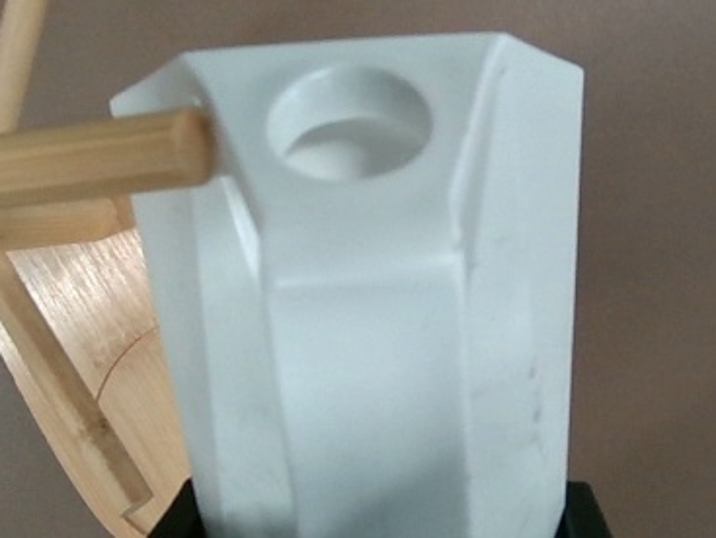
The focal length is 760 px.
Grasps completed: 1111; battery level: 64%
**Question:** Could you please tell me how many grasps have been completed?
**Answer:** 1111 grasps have been completed.

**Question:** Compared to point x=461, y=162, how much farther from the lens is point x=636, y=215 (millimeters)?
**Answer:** That's about 288 mm.

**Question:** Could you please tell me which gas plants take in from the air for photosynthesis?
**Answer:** Plants take in carbon dioxide for photosynthesis.

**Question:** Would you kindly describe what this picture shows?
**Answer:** A white, angular object with a round recess fills the middle of the view, with a light wooden item made of rods and a flat base to its left, above a plain surface.

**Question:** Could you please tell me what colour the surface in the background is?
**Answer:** The background surface is a greyish brown.

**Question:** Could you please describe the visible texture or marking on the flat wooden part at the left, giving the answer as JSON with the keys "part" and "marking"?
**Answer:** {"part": "flat wooden base", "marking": "fine wood grain with a thin curved line"}

